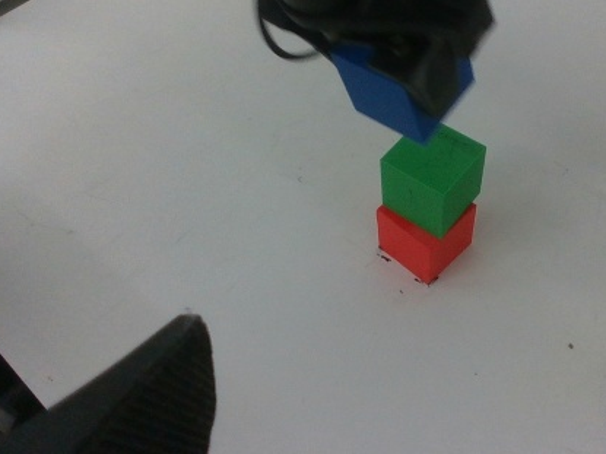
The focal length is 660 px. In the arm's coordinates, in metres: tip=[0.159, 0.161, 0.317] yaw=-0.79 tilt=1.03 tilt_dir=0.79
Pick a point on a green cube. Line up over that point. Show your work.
Green cube: pixel (431, 174)
Going straight down, the gripper lands: below the picture
Error right in the picture ≈ 0.022 m
Error up in the picture ≈ 0.212 m
Picture right, in the arm's axes = (cos(yaw), sin(yaw)) = (cos(-0.79), sin(-0.79)) = (0.704, -0.710)
Picture up, in the arm's axes = (-sin(yaw), cos(yaw)) = (0.710, 0.704)
Move = error right * picture right + error up * picture up = 0.022 * (0.704, -0.710) + 0.212 * (0.710, 0.704) = (0.166, 0.134) m
New position = tip + move = (0.159, 0.161) + (0.166, 0.134) = (0.325, 0.295) m
Distance to move = sqrt(0.166^2 + 0.134^2) = 0.213 m
Lined up already (within 0.02 m)? 0.213 >= 0.02, so no
